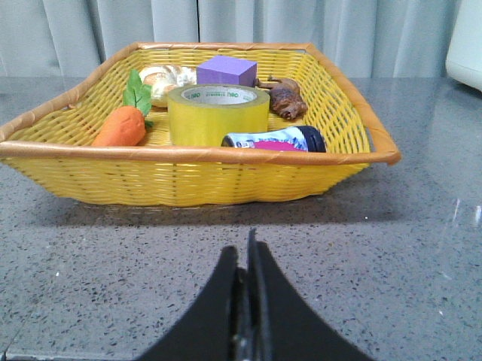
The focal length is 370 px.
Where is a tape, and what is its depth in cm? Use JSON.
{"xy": [217, 113], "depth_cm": 35.7}
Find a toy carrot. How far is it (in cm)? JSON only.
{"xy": [120, 126], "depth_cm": 36.9}
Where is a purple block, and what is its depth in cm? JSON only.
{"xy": [226, 70], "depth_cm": 45.8}
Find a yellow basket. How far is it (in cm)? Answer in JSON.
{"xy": [196, 177], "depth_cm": 26.1}
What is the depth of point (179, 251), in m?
0.25
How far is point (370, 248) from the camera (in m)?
0.26
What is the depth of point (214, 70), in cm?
45.9
